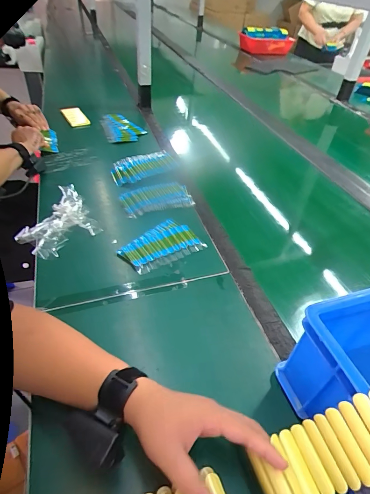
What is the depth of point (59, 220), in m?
0.639
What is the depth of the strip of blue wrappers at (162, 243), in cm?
63.5
